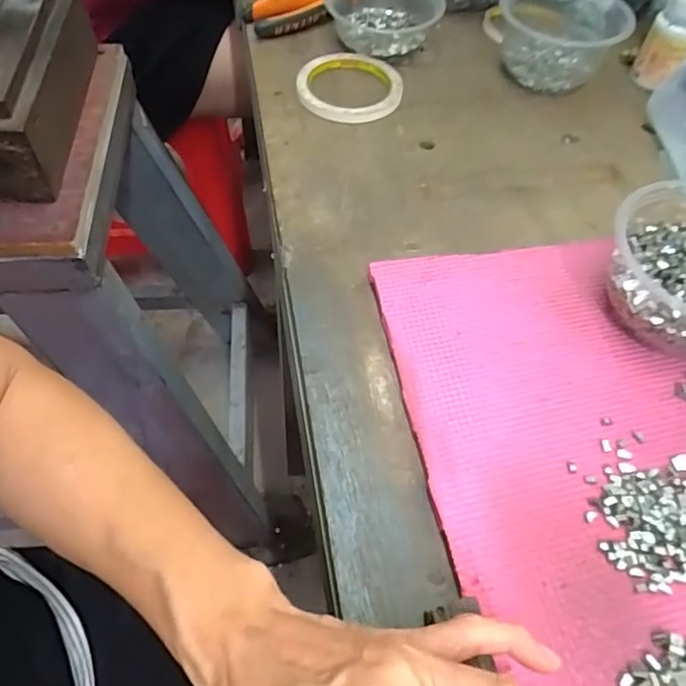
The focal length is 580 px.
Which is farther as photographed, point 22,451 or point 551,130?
point 551,130

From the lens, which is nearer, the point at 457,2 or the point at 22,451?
the point at 22,451

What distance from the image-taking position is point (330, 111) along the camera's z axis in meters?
0.506

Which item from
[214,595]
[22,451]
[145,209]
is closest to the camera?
[214,595]

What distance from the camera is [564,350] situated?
38.0cm

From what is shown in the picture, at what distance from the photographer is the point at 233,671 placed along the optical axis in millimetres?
240

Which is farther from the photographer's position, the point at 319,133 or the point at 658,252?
the point at 319,133

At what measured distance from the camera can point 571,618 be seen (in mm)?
298

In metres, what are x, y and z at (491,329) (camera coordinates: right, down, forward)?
(0.095, -0.009, 0.383)

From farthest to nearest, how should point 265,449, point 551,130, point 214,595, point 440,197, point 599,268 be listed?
point 265,449
point 551,130
point 440,197
point 599,268
point 214,595

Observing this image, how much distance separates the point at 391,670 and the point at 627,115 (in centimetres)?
51.2

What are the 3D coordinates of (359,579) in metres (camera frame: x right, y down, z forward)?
(0.008, 0.120, 0.311)

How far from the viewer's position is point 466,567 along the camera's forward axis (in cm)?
30.7

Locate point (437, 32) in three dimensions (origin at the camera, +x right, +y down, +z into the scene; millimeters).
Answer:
(97, -322, 584)

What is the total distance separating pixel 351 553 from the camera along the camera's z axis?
317 mm

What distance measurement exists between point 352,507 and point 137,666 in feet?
0.737

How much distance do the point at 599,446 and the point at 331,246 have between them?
215mm

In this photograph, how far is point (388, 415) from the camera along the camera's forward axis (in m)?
0.361

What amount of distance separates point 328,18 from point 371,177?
0.756 feet

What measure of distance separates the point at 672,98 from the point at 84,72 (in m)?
0.585

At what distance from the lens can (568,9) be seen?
616mm

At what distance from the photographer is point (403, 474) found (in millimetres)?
340

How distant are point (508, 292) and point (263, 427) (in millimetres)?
800
